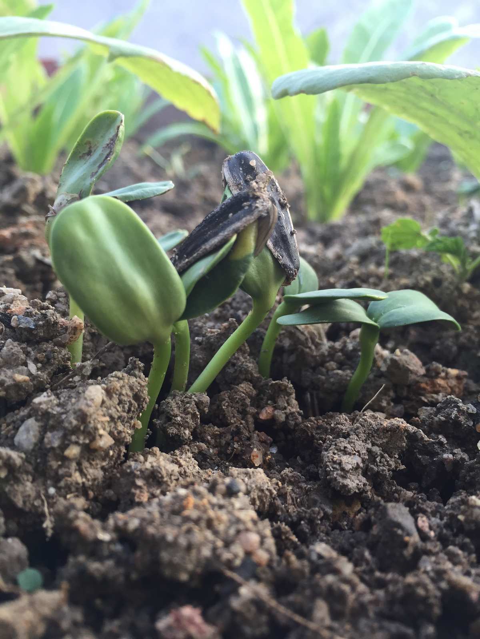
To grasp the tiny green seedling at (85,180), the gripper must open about 20 mm.
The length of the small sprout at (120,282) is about 38 mm.
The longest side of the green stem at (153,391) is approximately 21 mm.
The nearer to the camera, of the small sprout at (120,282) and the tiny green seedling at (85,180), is the small sprout.
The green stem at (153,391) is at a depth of 129 mm.
